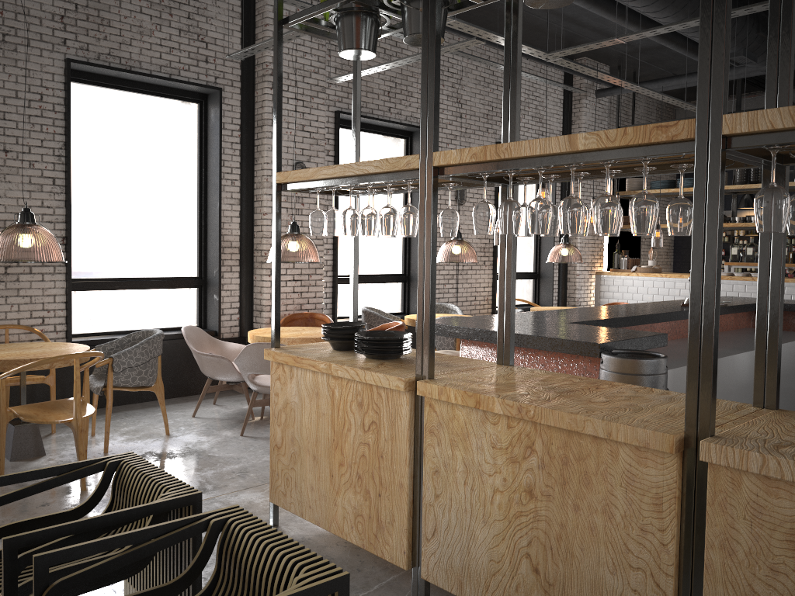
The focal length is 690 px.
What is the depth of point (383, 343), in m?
3.619
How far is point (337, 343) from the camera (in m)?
3.874
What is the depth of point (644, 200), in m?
2.683
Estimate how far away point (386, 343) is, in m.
3.616
